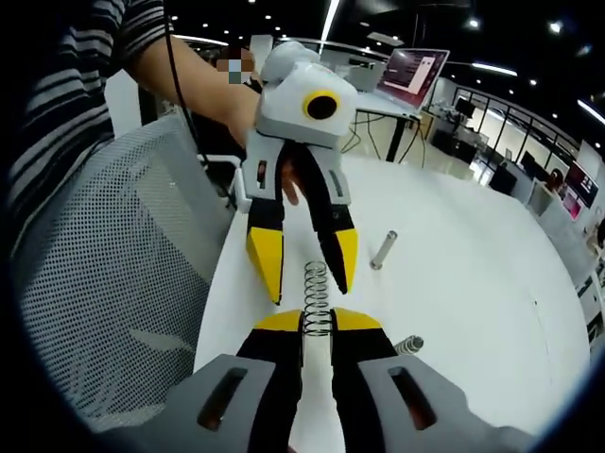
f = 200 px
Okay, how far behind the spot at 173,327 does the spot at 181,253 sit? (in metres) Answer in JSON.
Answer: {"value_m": 0.039}
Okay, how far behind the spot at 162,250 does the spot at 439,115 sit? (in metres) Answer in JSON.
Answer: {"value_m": 3.663}
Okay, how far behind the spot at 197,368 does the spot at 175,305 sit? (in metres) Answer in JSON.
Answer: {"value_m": 0.037}
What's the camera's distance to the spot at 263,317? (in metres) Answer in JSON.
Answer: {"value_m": 0.181}
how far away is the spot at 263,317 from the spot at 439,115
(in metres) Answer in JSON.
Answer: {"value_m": 5.761}
